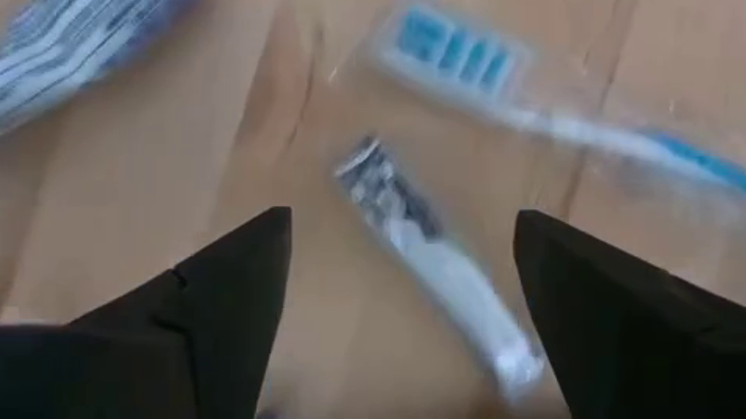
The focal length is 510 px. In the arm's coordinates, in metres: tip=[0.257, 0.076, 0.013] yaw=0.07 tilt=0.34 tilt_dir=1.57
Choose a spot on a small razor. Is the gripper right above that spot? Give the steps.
Small razor: pixel (426, 252)
Spot straight below the gripper: (406, 216)
Gap right in the image ~ 0.005 m
Gap up in the image ~ -0.009 m
Image right, in the arm's axes = (cos(yaw), sin(yaw)) = (cos(0.07), sin(0.07)) = (0.998, 0.070)
Image up, in the arm's axes = (-sin(yaw), cos(yaw)) = (-0.070, 0.998)
Move = gap right * image right + gap up * image up = 0.005 * (0.998, 0.070) + (-0.009) * (-0.070, 0.998) = (0.006, -0.009) m
Goal = tip + move = (0.257, 0.076) + (0.006, -0.009) = (0.263, 0.067) m
Length of the move = sqrt(0.006**2 + (-0.009)**2) = 0.011 m
Lined up (within 0.02 m)? 0.011 < 0.02, so yes
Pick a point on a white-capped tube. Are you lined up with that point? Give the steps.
White-capped tube: pixel (88, 5)
Spot straight below the gripper: (406, 216)
Gap right in the image ~ -0.072 m
Gap up in the image ~ 0.048 m
Image right, in the arm's axes = (cos(yaw), sin(yaw)) = (cos(0.07), sin(0.07)) = (0.998, 0.070)
Image up, in the arm's axes = (-sin(yaw), cos(yaw)) = (-0.070, 0.998)
Move = gap right * image right + gap up * image up = -0.072 * (0.998, 0.070) + 0.048 * (-0.070, 0.998) = (-0.075, 0.043) m
Goal = tip + move = (0.257, 0.076) + (-0.075, 0.043) = (0.182, 0.119) m
Length of the move = sqrt((-0.075)**2 + 0.043**2) = 0.086 m
Lined up (within 0.02 m)? 0.086 >= 0.02, so no
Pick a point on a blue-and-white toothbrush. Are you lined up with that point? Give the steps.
Blue-and-white toothbrush: pixel (604, 130)
Spot straight below the gripper: (406, 216)
Gap right in the image ~ 0.055 m
Gap up in the image ~ 0.021 m
Image right, in the arm's axes = (cos(yaw), sin(yaw)) = (cos(0.07), sin(0.07)) = (0.998, 0.070)
Image up, in the arm's axes = (-sin(yaw), cos(yaw)) = (-0.070, 0.998)
Move = gap right * image right + gap up * image up = 0.055 * (0.998, 0.070) + 0.021 * (-0.070, 0.998) = (0.053, 0.025) m
Goal = tip + move = (0.257, 0.076) + (0.053, 0.025) = (0.310, 0.101) m
Length of the move = sqrt(0.053**2 + 0.025**2) = 0.059 m
Lined up (within 0.02 m)? 0.059 >= 0.02, so no
